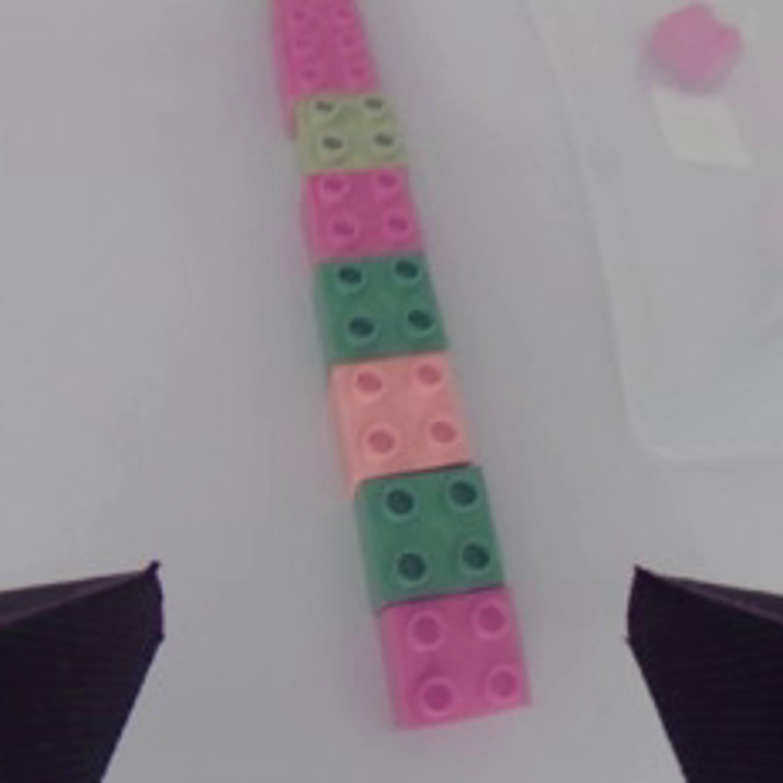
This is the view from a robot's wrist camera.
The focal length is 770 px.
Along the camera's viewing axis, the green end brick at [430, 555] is 0.185 metres out.
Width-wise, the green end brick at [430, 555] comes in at 0.032 metres.
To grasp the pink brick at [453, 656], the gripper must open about 0.034 metres.
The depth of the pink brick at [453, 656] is 0.176 metres.
